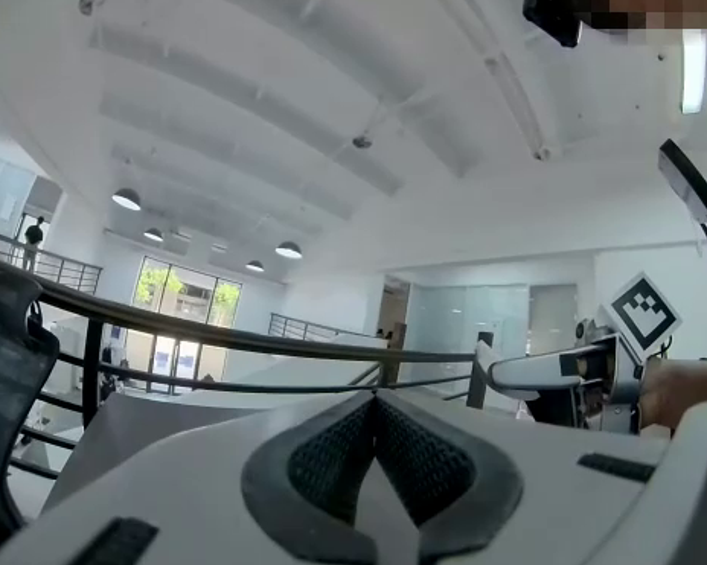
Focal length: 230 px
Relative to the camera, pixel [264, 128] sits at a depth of 323.8 cm.
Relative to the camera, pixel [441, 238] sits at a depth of 327.8 cm.
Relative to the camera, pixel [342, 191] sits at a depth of 467.1 cm.
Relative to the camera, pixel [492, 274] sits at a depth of 400.0 cm.
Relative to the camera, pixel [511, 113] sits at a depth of 173.1 cm.
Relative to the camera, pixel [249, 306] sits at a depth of 657.4 cm.
